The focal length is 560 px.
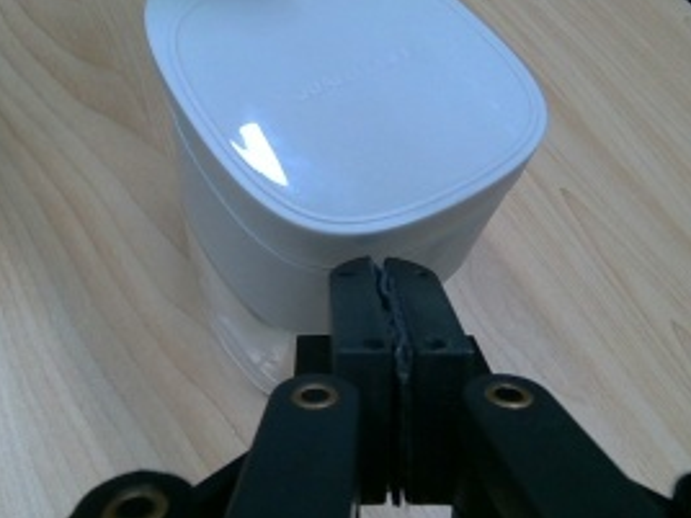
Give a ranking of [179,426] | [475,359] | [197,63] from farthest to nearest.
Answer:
[179,426] → [197,63] → [475,359]

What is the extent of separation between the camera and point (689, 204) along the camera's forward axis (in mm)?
276

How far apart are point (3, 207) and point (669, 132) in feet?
1.050

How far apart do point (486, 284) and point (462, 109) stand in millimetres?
127

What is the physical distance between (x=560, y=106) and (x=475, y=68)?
0.191 m

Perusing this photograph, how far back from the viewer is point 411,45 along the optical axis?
0.424ft

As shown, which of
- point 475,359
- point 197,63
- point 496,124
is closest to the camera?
point 475,359

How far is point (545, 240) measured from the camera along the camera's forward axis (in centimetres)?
25.3

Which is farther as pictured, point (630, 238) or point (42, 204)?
point (630, 238)

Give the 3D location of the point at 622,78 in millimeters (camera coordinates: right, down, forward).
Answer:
(154, -100, 314)

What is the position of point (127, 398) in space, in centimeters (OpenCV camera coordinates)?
(-7.5, 4.8, 19.1)

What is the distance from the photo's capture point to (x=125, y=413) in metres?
0.189

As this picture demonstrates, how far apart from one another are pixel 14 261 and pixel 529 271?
0.208 meters

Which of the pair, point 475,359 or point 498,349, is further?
point 498,349

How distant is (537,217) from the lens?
0.258 meters

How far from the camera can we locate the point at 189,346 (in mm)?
204

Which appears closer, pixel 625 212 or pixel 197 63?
pixel 197 63

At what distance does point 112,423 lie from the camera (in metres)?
0.187

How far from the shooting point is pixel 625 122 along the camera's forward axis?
298 millimetres

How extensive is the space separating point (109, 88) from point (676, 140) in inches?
11.24

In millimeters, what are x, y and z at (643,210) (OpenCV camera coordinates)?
(142, -23, 271)

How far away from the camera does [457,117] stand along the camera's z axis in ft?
0.398

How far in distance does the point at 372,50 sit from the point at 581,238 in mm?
168
